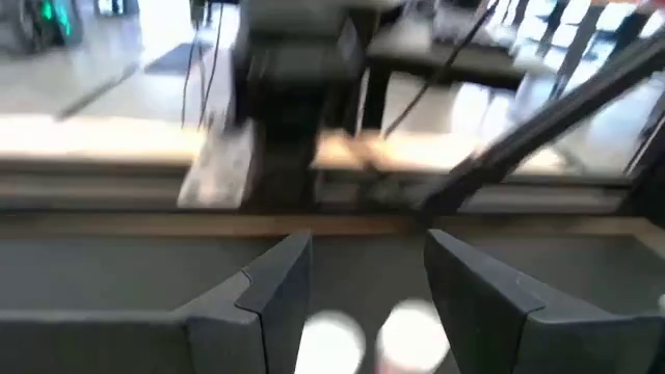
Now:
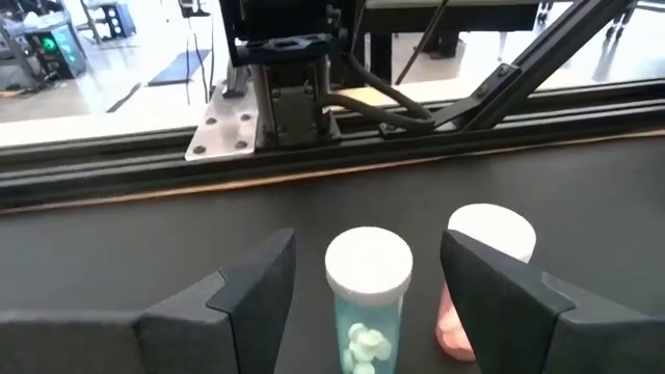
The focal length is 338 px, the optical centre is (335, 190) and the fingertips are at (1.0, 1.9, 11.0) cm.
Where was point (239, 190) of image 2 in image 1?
[221, 240]
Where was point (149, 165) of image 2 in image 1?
[140, 199]
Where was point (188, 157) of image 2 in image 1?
[179, 202]
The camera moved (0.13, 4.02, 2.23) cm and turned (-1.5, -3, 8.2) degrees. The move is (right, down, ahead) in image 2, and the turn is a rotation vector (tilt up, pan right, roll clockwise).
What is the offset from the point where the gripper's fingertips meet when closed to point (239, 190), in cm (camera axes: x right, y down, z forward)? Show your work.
Same point in image 1: (221, 240)
Lens distortion: small
Corrected for the turn = (221, 240) rotated by (1.5, 3, -8.2) degrees = (248, 244)
Shift in y = 244 - 190 = 54 px
Pixels from centre = 244 - 190 = 54 px
Depth = (focal length · move down - pixels from centre · move ahead) / shift = (338 · 4.02 - 54 · 2.23) / 54 = (1358.76 - 120.42) / 54 = 1238.34 / 54 = 22.9 cm
Right of the camera = (x - centre x) · depth / focal length = (239 - 335) · 22.9 / 338 = -6.5 cm
Down from the camera = (y - centre y) · depth / focal length = (190 - 190) · 22.9 / 338 = 0.0 cm
Offset = (right, down, depth) - fingertips = (-6.5, 0.0, 22.9) - (1.0, 1.9, 11.0) = (-7.5, -1.9, 11.9) cm
Would closing now pinch that exact spot? no
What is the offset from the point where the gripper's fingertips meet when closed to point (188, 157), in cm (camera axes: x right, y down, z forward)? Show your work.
Same point in image 1: (179, 202)
Lens distortion: small
Corrected for the turn = (179, 202) rotated by (1.5, 3, -8.2) degrees = (203, 213)
Shift in y = 213 - 157 = 56 px
Pixels from centre = 213 - 190 = 23 px
Depth = (focal length · move down - pixels from centre · move ahead) / shift = (338 · 4.02 - 23 · 2.23) / 56 = (1358.76 - 51.29) / 56 = 1307.47 / 56 = 23.3 cm
Right of the camera = (x - centre x) · depth / focal length = (188 - 335) · 23.3 / 338 = -10.1 cm
Down from the camera = (y - centre y) · depth / focal length = (157 - 190) · 23.3 / 338 = -2.3 cm
Offset = (right, down, depth) - fingertips = (-10.1, -2.3, 23.3) - (1.0, 1.9, 11.0) = (-11.1, -4.2, 12.3) cm
Would closing now pinch that exact spot? no
